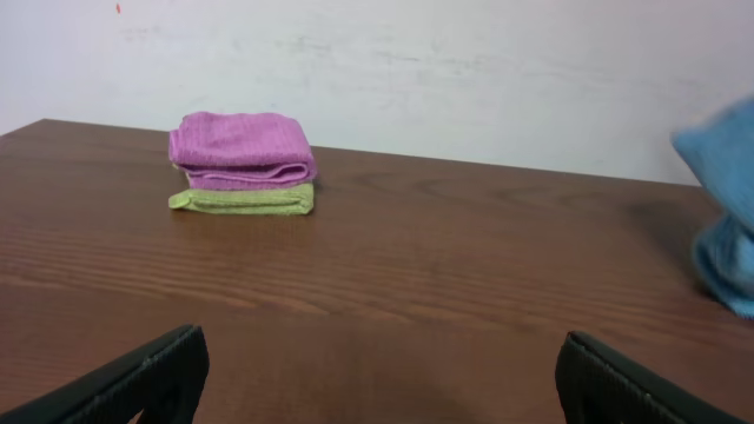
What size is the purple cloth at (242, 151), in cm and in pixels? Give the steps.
Actual size ≈ 15.3 cm
Edge pixels: (169, 150), (310, 153)
Size in the image = √((310 - 169)² + (153 - 150)²) = 141 px
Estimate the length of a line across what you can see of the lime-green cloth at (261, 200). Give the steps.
Actual size ≈ 15.8 cm
Edge pixels: (169, 205), (312, 198)
Size in the image = √((312 - 169)² + (205 - 198)²) = 143 px
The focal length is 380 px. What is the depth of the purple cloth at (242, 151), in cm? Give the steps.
Depth = focal length · actual size / size in the image = 380 · 15.3 / 141 = 41.2 cm
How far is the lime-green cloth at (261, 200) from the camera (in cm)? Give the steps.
Depth = focal length · actual size / size in the image = 380 · 15.8 / 143 = 42.0 cm
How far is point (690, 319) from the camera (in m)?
0.360
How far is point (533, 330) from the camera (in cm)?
33.1
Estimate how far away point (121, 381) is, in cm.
6.6
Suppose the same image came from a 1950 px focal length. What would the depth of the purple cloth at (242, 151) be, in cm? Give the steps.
Depth = focal length · actual size / size in the image = 1950 · 15.3 / 141 = 211.6 cm
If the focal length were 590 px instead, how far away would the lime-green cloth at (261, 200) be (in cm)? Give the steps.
Depth = focal length · actual size / size in the image = 590 · 15.8 / 143 = 65.2 cm
